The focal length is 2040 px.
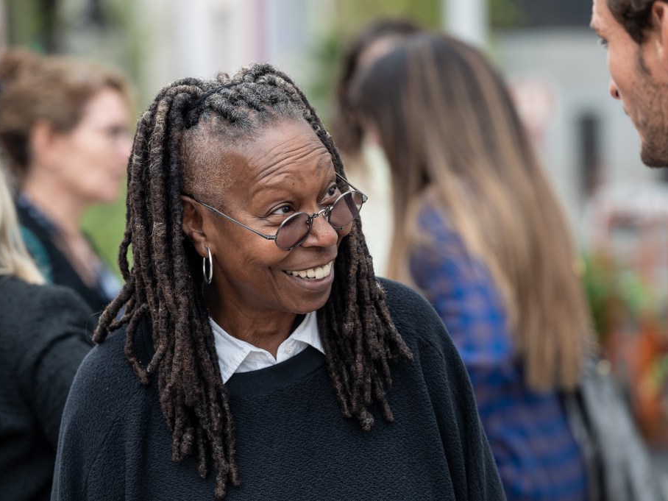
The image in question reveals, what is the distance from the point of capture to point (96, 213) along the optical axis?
51.6 ft

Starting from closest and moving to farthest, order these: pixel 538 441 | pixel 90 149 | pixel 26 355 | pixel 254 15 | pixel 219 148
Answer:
1. pixel 219 148
2. pixel 26 355
3. pixel 538 441
4. pixel 90 149
5. pixel 254 15

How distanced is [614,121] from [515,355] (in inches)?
1644

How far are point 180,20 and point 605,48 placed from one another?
33.5 meters

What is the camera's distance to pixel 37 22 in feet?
73.2

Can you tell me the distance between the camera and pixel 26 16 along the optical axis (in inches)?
887

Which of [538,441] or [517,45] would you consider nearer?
[538,441]

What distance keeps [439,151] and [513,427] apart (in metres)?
0.99

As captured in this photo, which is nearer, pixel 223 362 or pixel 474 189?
pixel 223 362

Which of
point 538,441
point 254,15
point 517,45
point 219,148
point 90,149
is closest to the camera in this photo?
point 219,148

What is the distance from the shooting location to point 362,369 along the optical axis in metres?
4.18

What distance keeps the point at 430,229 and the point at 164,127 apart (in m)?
2.57

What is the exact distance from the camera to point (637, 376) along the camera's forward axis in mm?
14315

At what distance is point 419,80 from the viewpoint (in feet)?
22.9

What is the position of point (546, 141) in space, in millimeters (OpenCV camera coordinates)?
(4735, -2421, 45304)

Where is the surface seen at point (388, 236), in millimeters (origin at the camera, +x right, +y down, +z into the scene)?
(207, -54, 7814)

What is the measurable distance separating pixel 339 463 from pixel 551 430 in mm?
2443

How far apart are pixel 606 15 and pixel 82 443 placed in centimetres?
144

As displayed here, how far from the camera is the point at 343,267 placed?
434cm

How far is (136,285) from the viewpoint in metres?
4.28

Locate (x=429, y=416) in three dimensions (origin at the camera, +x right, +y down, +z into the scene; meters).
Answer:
(0.20, 0.34, 4.24)

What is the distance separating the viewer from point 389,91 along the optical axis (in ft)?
23.2

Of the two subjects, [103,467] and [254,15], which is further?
[254,15]
